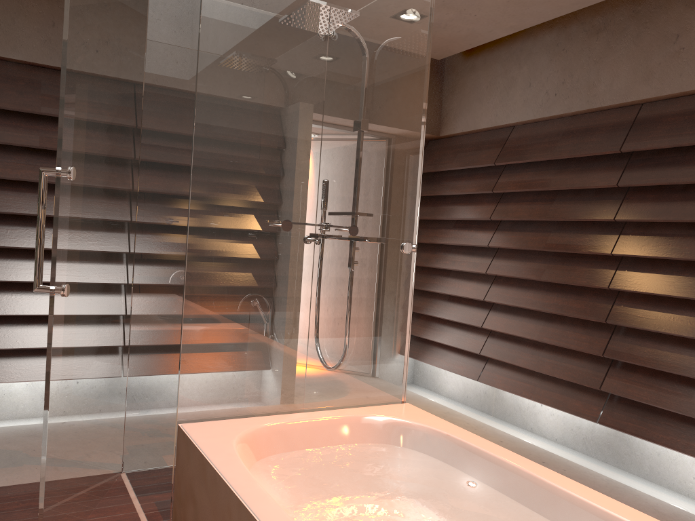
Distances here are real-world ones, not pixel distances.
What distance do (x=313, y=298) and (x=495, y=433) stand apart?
6.82 feet

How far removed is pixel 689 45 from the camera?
307cm

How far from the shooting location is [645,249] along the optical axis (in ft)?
10.4

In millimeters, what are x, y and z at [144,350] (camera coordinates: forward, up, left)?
(2737, -409, 924)

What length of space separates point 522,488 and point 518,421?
252 cm

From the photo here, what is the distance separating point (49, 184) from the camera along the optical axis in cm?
350

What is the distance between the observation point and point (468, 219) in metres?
4.38

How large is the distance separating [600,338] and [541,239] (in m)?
0.73

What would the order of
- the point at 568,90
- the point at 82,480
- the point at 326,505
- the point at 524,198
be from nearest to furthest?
the point at 326,505, the point at 82,480, the point at 568,90, the point at 524,198

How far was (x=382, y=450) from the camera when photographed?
2.06 metres

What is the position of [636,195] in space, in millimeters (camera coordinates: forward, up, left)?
(3290, 354, -1582)

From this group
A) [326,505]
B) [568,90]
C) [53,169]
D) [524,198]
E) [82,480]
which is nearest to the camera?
[326,505]

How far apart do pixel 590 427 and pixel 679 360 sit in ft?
2.66

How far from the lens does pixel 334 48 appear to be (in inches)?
83.8

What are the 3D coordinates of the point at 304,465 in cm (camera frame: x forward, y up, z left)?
(187, -64, 13)

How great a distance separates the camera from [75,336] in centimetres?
203

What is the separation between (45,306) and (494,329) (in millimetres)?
2816

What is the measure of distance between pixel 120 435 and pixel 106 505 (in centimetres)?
33

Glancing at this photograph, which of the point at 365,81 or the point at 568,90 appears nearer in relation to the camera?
the point at 365,81

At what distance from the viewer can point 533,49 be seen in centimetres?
400

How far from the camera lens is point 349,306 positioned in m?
2.23

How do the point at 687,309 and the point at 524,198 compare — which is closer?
the point at 687,309

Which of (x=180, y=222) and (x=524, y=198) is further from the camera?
(x=524, y=198)
